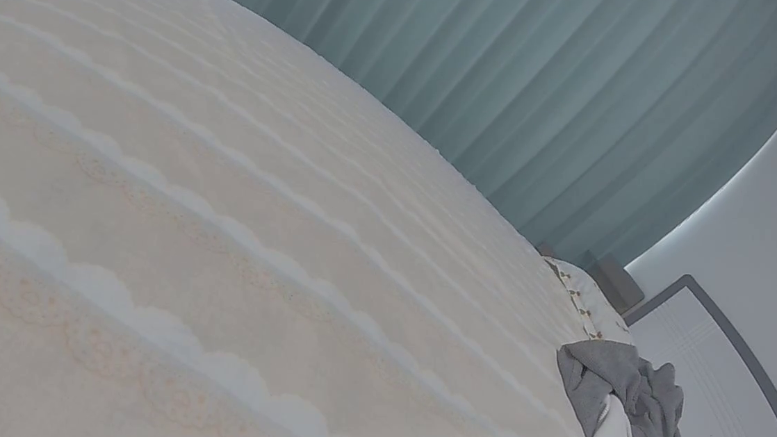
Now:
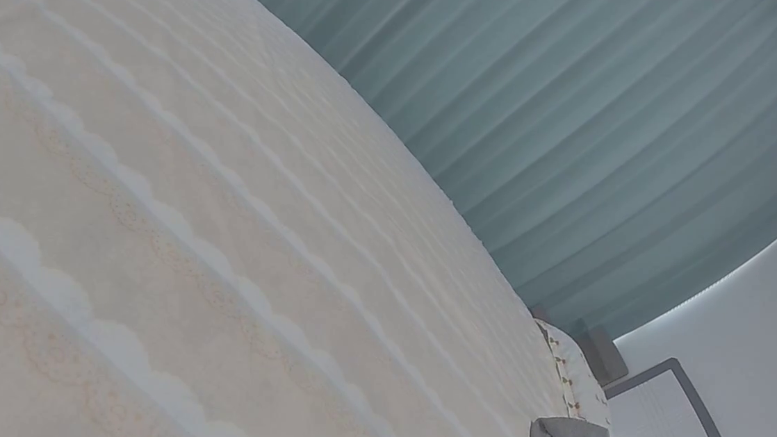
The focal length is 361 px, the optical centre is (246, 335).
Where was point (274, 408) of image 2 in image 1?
[278, 337]
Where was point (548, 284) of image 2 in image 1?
[549, 220]
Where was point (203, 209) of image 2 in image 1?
[175, 159]
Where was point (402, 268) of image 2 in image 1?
[395, 206]
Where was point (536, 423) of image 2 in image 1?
[562, 350]
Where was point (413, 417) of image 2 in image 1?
[433, 344]
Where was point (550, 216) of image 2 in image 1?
[539, 151]
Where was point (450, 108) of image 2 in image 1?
[420, 59]
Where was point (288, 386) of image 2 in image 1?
[290, 315]
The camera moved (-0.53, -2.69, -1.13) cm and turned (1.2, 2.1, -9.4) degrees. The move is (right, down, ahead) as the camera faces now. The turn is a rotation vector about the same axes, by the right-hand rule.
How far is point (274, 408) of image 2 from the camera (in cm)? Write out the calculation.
In image 1: (278, 337)
Lens distortion: small
With the camera's turn undone = (278, 337) rotated by (-1.2, -2.1, 9.4) degrees = (263, 349)
Disparity in y = 349 - 408 = -59 px
Pixels from centre = 349 - 335 = 14 px
Depth = (focal length * move down - pixels from centre * move ahead) / disparity = (361 * (-2.69) - 14 * (-1.13)) / (-59) = (-971.09 - (-15.82)) / (-59) = -955.27 / (-59) = 16.2 cm
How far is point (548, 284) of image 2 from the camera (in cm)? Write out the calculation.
In image 1: (549, 220)
Lens distortion: too large to triangulate
Depth by eye ~ 125.2 cm
